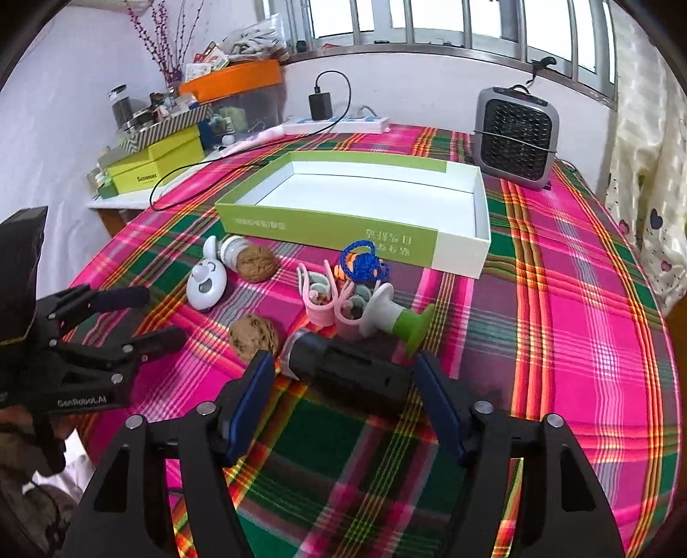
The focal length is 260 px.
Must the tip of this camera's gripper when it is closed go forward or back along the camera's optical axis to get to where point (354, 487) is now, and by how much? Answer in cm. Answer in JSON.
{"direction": "back", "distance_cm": 3.1}

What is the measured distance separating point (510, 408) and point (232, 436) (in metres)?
0.136

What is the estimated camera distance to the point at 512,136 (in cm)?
24.6

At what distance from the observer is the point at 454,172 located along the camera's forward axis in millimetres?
257

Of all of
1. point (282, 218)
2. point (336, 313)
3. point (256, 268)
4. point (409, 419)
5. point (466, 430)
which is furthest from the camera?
point (282, 218)

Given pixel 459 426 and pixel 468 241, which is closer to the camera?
pixel 459 426

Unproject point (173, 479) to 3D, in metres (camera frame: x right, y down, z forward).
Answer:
(-0.095, 0.108, 0.096)

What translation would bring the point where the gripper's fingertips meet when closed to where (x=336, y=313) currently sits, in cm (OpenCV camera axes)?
(-0.4, -2.2, 2.0)

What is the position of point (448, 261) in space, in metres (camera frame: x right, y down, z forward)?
(0.077, -0.019, 0.179)

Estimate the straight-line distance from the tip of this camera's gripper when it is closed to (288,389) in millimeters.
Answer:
37

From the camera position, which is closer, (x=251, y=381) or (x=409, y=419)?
(x=251, y=381)

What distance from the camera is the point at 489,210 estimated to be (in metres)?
0.245

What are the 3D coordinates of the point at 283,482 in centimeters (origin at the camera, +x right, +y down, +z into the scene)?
(-2.9, 9.4, 10.1)

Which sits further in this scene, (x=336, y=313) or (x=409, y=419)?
(x=336, y=313)

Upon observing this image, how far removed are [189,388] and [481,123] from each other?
41.5cm

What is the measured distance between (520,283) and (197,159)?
0.657 metres

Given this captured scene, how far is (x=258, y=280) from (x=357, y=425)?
125 mm

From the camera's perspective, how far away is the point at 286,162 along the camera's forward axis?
31.6 cm

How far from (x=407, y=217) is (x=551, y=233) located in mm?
162

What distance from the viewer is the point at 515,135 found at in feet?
0.795

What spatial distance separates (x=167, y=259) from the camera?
0.789ft

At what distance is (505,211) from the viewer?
24.4 cm

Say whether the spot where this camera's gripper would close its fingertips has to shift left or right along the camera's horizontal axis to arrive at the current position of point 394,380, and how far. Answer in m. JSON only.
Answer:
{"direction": "right", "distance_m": 0.023}

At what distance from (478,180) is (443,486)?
27.0cm

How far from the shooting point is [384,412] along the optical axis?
0.120 m

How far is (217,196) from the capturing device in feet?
1.082

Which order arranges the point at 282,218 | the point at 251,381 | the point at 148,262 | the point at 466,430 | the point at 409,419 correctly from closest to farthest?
the point at 466,430 → the point at 251,381 → the point at 409,419 → the point at 282,218 → the point at 148,262
